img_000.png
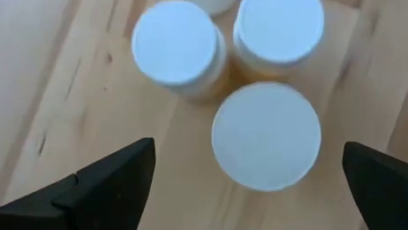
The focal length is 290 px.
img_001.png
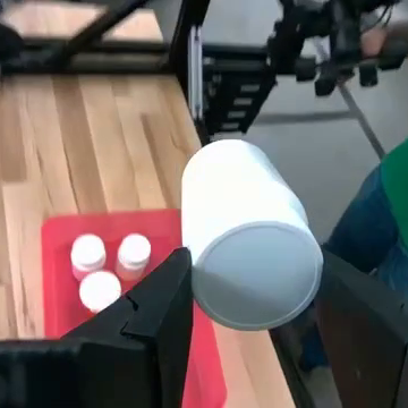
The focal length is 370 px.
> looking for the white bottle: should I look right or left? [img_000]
right
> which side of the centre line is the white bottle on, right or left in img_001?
left
